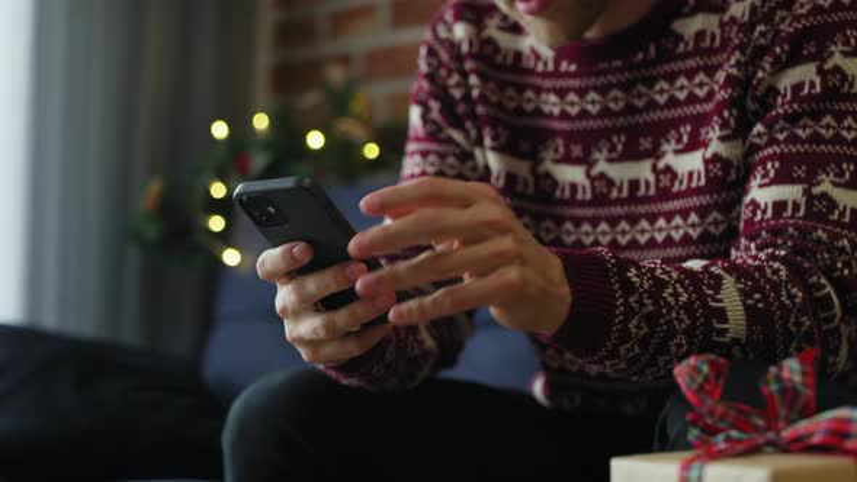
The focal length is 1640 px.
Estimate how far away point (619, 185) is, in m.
1.585
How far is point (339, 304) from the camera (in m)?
1.389
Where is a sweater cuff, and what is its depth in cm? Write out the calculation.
Pixel: (586, 302)
Edges: (581, 356), (590, 250)
Size in pixels = √((590 − 581)² + (356 − 250)²) = 106 px
Physical size ≈ 8.4 cm
Depth = focal length × physical size / size in pixels = 1640 × 8.4 / 106 = 130.0 cm
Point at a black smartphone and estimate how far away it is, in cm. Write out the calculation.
Pixel: (304, 225)
Edges: (257, 182), (385, 321)
Size in pixels = √((385 − 257)² + (321 − 182)²) = 189 px
Physical size ≈ 15.3 cm
Depth = focal length × physical size / size in pixels = 1640 × 15.3 / 189 = 132.8 cm
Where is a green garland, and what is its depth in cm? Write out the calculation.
Pixel: (263, 157)
Edges: (132, 235), (397, 122)
Size in pixels = √((397 − 132)² + (235 − 122)²) = 288 px
Physical size ≈ 43.4 cm
Depth = focal length × physical size / size in pixels = 1640 × 43.4 / 288 = 247.1 cm
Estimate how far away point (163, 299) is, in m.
2.769
